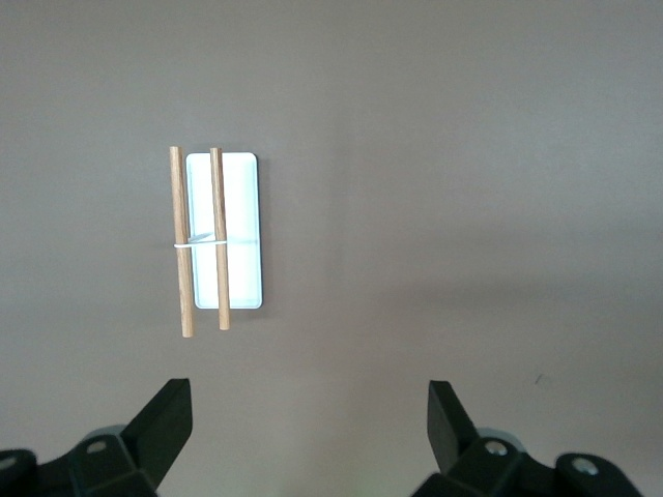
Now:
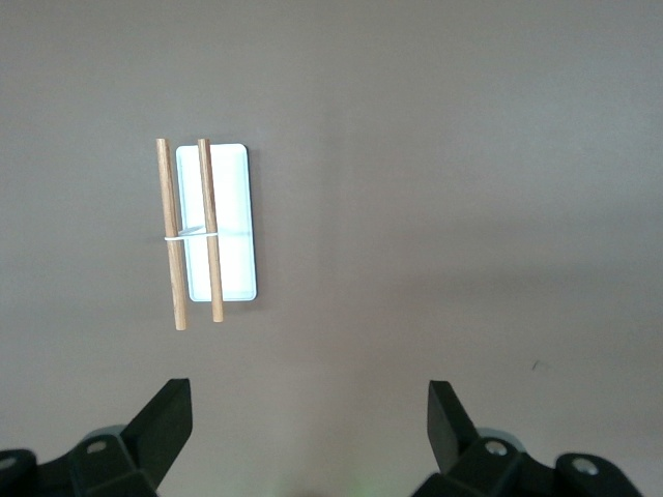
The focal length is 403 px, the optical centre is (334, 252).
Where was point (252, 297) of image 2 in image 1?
[257, 305]
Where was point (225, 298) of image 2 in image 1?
[231, 306]
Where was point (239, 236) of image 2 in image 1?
[247, 244]
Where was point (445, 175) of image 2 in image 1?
[452, 188]
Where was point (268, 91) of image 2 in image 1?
[279, 102]
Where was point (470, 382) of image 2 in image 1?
[473, 394]
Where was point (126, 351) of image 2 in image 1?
[131, 356]
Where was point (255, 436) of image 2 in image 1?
[257, 443]
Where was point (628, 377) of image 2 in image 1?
[630, 391]
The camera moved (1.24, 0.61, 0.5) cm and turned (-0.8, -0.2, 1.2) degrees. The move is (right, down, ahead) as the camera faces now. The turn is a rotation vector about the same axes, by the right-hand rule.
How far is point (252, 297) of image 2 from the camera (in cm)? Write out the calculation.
Match in image 1: (257, 305)
Lens distortion: small
With the camera's turn undone = (257, 305) rotated by (0.8, 0.2, -1.2) degrees = (260, 301)
Disparity in x = 260 - 252 = 8 px, too small to triangulate
Depth ≈ 63.6 cm
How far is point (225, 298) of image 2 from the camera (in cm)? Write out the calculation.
Match in image 1: (231, 306)
Lens distortion: small
With the camera's turn undone = (231, 306) rotated by (0.8, 0.2, -1.2) degrees = (234, 302)
Disparity in x = 234 - 225 = 9 px, too small to triangulate
Depth ≈ 63.9 cm
